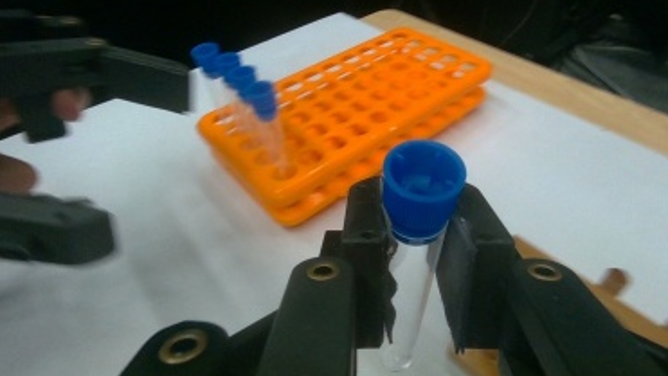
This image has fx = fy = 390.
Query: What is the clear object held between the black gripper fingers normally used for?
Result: Holding liquid samples
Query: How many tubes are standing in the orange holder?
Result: Three
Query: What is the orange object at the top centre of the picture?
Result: A test tube rack
Query: Work out how long the blue cap located at <424, 186> is. Give it in centimetres.
Result: about 2.2 cm
